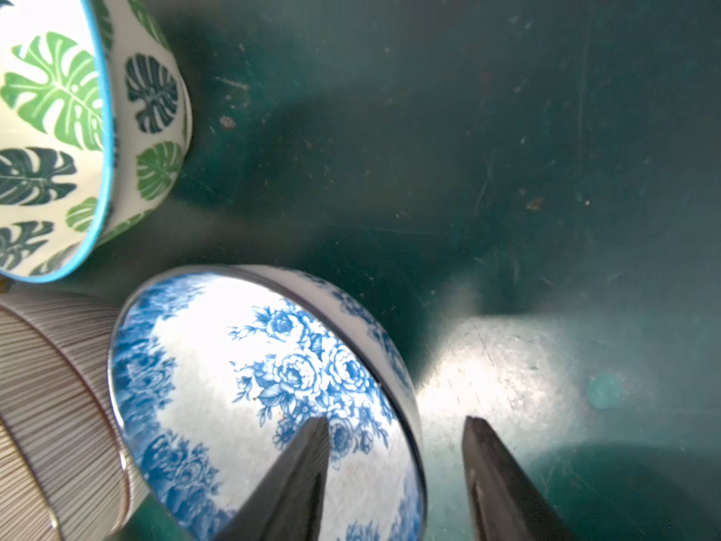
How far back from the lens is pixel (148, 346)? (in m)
0.110 m

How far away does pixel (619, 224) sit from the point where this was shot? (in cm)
9.5 cm

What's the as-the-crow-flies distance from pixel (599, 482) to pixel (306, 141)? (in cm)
18.0 cm

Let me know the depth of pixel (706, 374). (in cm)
9.6 cm

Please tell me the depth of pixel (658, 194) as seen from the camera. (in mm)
89 mm

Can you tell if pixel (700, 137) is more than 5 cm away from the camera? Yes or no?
Yes

